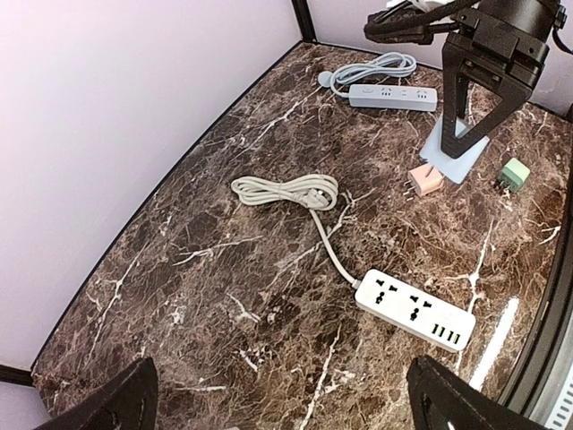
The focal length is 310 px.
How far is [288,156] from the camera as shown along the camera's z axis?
1.829 ft

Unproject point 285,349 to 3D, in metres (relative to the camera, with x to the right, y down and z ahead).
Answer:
(0.008, 0.182, 0.392)

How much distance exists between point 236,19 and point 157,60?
0.227 metres

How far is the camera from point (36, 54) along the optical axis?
13.34 inches

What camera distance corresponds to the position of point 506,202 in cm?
39.0

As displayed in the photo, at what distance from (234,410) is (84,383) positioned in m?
0.320

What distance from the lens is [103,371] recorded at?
44.6 centimetres

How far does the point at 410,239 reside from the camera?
41.5cm

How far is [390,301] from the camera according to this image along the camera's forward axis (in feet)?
1.165

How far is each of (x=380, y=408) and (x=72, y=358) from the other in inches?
22.37

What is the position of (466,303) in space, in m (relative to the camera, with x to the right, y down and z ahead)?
(0.250, 0.116, 0.348)

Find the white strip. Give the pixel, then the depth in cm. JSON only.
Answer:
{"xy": [414, 310], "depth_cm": 34.1}

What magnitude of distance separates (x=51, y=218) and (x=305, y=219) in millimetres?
477

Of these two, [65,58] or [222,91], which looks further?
[222,91]

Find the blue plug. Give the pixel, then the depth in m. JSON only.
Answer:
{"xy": [457, 157], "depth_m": 0.196}

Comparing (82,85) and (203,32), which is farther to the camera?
(203,32)

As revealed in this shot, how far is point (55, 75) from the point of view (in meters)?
0.384

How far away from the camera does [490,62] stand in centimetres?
14.3

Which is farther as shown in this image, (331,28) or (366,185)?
(331,28)
